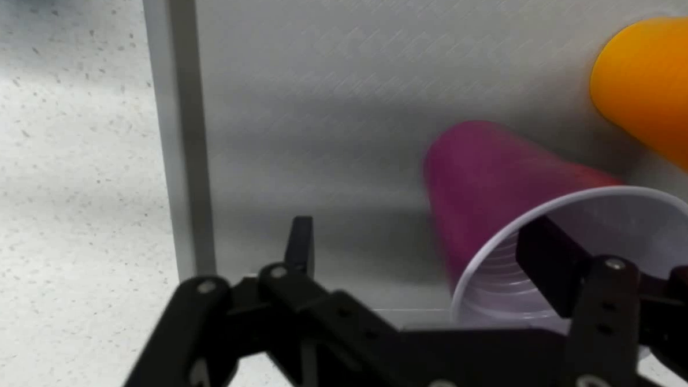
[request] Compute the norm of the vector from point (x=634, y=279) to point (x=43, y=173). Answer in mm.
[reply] The actual distance between point (x=634, y=279) and point (x=43, y=173) is close to 292 millimeters.
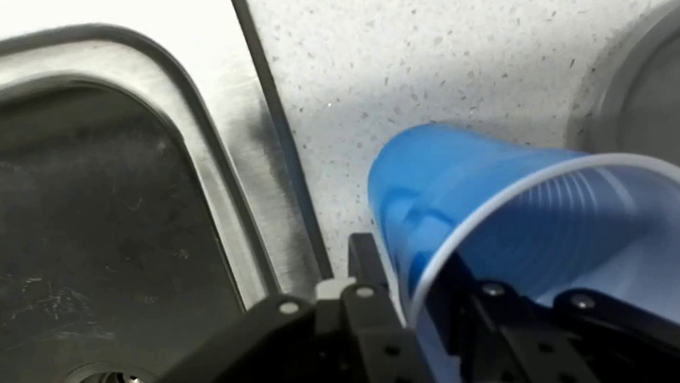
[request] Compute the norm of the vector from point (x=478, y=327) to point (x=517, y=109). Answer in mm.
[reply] The actual distance between point (x=478, y=327) and point (x=517, y=109) is close to 161 millimeters.
